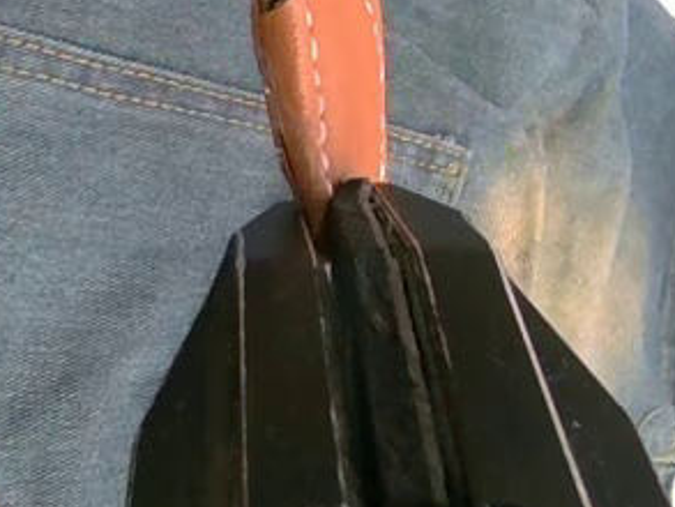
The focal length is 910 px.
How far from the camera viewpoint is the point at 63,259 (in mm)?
195

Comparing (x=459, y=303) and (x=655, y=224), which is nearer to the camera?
(x=459, y=303)

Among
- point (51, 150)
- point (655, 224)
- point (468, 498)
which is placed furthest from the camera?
point (655, 224)

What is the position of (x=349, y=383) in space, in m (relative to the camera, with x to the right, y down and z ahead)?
(0.001, 0.009, 0.069)

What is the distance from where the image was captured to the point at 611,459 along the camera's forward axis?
65 millimetres

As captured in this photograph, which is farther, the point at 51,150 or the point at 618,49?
the point at 618,49

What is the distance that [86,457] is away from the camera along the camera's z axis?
0.20m

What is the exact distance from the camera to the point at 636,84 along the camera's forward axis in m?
0.38

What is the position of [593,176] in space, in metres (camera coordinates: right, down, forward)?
(0.098, -0.031, 0.360)

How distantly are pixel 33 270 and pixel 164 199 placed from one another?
3.9 centimetres

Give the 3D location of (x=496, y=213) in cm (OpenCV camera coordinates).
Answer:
(5.2, -1.4, 30.7)

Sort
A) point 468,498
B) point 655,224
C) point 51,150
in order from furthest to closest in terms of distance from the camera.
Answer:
point 655,224, point 51,150, point 468,498

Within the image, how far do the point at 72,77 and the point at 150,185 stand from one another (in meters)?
0.03

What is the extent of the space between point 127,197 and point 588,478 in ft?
0.53

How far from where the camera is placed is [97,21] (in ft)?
0.63

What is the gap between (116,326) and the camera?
208 millimetres

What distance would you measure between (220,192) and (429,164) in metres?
0.08

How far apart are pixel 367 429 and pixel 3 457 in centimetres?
14.5

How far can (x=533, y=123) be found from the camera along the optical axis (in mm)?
312

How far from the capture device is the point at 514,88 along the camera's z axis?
0.30 m

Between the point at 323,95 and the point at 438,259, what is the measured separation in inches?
0.94

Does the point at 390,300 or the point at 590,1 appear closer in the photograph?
the point at 390,300

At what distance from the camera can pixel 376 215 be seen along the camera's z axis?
0.276 ft
